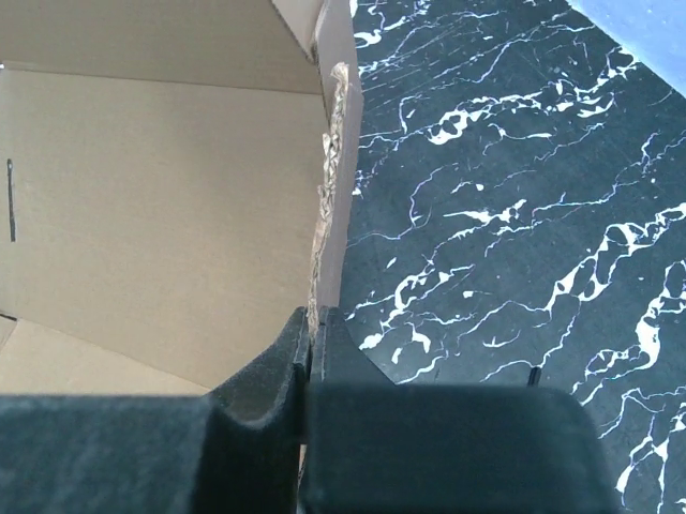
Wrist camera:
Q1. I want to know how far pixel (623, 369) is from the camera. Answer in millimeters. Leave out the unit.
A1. 305

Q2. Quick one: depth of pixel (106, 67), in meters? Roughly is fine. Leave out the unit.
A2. 0.27

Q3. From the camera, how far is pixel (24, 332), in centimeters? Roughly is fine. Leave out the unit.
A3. 33

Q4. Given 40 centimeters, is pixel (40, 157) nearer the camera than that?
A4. Yes

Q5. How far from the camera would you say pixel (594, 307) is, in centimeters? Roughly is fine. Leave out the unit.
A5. 32

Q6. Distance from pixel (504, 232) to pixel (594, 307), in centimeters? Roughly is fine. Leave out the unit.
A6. 8

